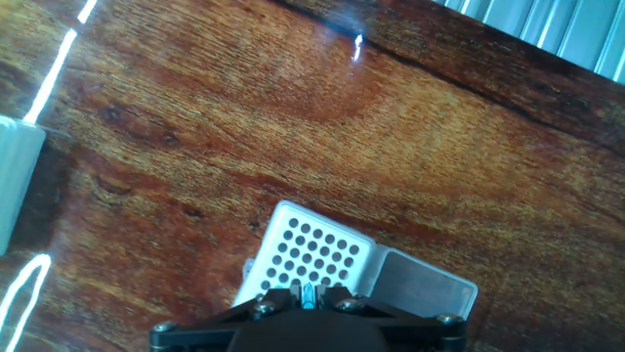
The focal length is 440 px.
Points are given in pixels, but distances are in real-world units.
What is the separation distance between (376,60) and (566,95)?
0.607 feet

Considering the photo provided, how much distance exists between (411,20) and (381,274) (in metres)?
0.239

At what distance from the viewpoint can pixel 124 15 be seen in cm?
41.2

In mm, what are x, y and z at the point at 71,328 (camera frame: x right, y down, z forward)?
(-216, 138, 392)

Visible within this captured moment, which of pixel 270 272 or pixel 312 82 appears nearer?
pixel 270 272

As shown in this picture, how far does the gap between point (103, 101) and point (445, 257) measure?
0.347m

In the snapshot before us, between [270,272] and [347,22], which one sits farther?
[347,22]

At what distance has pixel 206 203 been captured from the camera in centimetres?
40.4

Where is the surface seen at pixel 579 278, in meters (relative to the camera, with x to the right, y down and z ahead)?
(0.246, 0.099, 0.413)

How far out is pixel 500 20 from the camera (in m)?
0.428

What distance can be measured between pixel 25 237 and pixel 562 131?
0.503 meters

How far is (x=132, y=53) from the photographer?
41.0 centimetres

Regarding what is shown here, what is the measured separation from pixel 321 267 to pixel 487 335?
7.09 inches

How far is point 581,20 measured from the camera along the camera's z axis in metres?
0.431

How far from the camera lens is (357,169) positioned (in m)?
0.411

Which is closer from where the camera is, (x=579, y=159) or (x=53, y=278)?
(x=53, y=278)

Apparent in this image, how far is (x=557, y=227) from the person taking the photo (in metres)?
0.415

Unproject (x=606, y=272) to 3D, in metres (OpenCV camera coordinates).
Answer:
(0.273, 0.094, 0.414)

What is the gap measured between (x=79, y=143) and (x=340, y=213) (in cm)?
24.6

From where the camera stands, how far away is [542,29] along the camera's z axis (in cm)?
42.9

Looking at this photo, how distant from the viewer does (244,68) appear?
0.413 m
